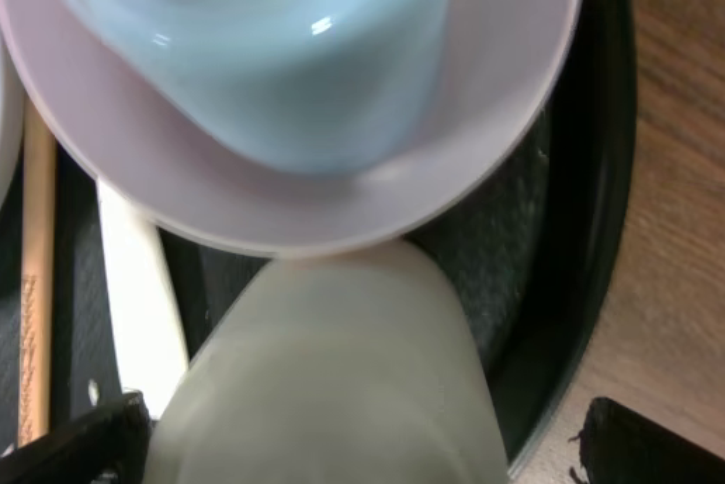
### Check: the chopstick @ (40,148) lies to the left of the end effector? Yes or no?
yes

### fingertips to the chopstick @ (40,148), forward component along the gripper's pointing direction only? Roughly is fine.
7cm

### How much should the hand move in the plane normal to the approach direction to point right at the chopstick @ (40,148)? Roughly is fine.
10cm left / 4cm up

